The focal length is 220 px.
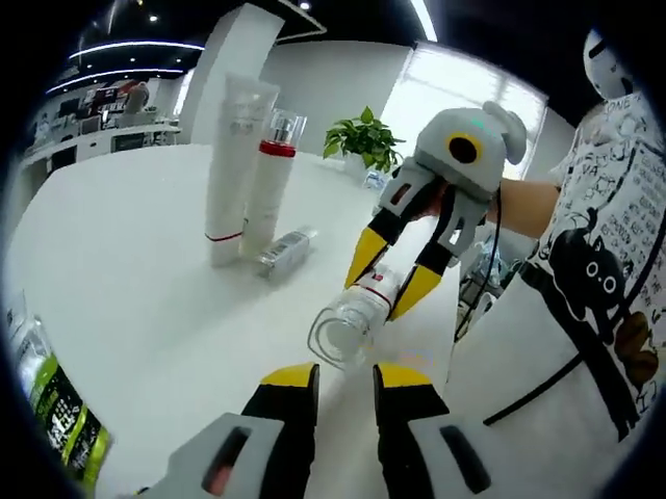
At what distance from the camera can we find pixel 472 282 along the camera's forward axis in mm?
1552

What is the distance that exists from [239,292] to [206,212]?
0.279 ft

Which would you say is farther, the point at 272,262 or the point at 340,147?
the point at 340,147

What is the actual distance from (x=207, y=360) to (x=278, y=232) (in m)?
0.23

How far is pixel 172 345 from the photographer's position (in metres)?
0.12

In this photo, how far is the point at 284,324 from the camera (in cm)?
18.4

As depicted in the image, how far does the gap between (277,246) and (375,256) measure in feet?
0.37

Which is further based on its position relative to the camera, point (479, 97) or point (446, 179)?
point (479, 97)

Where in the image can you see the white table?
[125,292]

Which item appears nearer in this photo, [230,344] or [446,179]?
[230,344]

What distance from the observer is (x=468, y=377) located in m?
0.15

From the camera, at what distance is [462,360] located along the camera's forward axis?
18.4cm

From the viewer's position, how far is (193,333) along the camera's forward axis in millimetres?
136

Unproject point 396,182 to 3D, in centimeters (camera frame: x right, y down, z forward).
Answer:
(4.6, -6.9, 17.5)

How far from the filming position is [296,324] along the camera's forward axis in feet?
0.62

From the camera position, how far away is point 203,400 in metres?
0.10

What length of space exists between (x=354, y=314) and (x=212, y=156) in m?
0.17

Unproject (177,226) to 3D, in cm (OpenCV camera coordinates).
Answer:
(-22.6, -5.1, 23.4)
